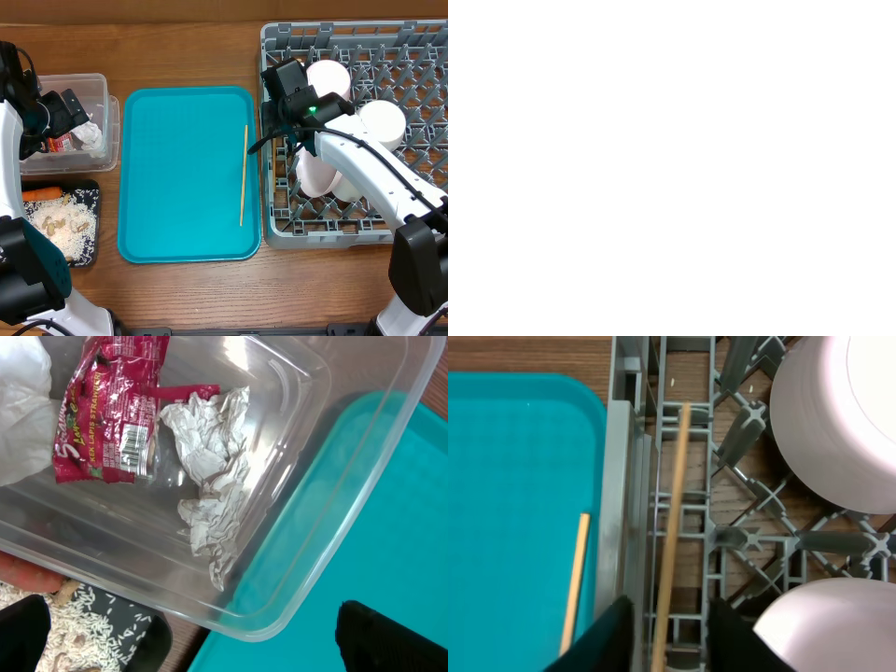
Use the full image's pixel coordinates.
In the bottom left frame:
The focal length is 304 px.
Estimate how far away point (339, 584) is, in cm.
27.7
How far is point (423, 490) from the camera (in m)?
0.271
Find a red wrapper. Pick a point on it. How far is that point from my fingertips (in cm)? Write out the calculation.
Where the fingertips would meet: at (191, 612), depth ≈ 9.5 cm
Red wrapper: at (110, 411), depth ≈ 19.9 cm
Forward = object depth - fingertip depth = 19.9 - 9.5 = 10.4 cm
Right of the fingertips ≈ -5.4 cm
Down from the fingertips ≈ -9.5 cm
Distance = √(forward² + right² + down²) = √(10.4² + (-5.4)² + (-9.5)²) = 15.1 cm
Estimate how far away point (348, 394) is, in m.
0.236
